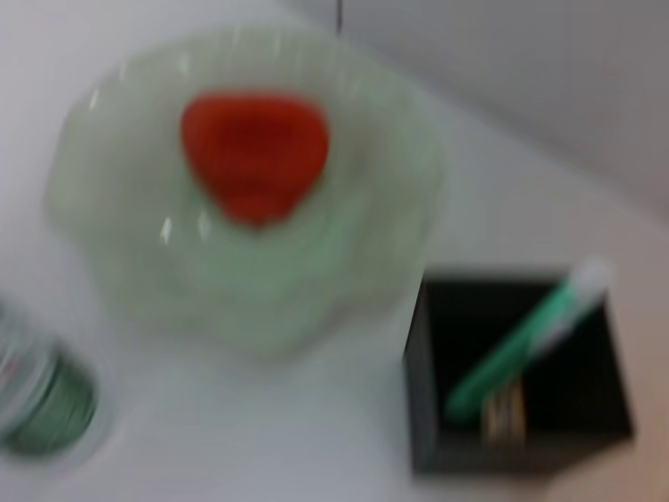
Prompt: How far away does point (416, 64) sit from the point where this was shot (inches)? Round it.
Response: Seen from the camera, point (416, 64) lies at a depth of 18 in.

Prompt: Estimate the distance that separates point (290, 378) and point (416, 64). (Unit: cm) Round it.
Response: The Euclidean distance from point (290, 378) to point (416, 64) measures 24 cm.

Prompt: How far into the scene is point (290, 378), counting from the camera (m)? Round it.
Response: Looking through the camera, point (290, 378) is about 0.34 m away.

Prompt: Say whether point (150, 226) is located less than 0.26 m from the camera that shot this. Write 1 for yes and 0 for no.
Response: 0

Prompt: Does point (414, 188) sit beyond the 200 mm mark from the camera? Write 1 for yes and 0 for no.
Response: 1

